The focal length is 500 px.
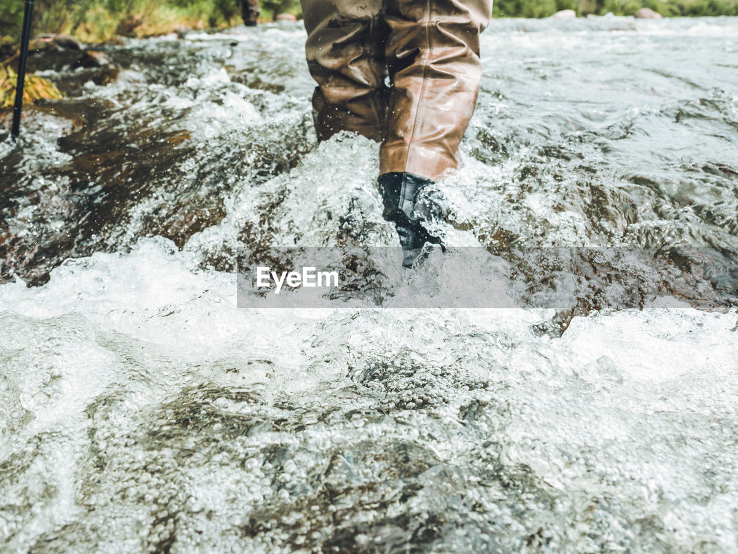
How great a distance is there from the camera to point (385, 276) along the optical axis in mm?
1707

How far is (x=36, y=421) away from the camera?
1.10 metres

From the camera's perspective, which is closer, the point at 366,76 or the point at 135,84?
the point at 366,76

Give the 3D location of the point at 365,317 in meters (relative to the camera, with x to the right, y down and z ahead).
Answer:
(-0.01, 0.12, 1.53)

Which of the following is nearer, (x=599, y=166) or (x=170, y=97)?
(x=599, y=166)

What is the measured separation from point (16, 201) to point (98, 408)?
143 cm

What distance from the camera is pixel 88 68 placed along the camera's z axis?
4.23 meters

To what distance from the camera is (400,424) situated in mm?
1077

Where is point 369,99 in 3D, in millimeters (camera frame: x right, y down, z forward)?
(-1, -733, 2055)

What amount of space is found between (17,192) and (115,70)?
6.92ft

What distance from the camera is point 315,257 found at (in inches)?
71.9

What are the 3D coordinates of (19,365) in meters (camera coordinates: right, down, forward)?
(-0.91, 0.23, 1.28)

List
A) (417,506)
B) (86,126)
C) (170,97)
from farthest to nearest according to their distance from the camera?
(170,97) → (86,126) → (417,506)

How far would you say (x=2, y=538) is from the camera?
829 millimetres

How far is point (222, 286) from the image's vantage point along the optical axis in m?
1.74

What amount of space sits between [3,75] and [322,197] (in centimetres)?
285

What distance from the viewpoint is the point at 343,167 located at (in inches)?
82.1

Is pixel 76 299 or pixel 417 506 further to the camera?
pixel 76 299

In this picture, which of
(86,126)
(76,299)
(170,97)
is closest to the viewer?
(76,299)

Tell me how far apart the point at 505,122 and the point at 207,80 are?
2.31 meters

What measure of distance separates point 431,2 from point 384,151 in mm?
553

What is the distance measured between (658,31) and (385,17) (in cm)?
951

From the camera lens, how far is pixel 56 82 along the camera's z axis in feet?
12.1
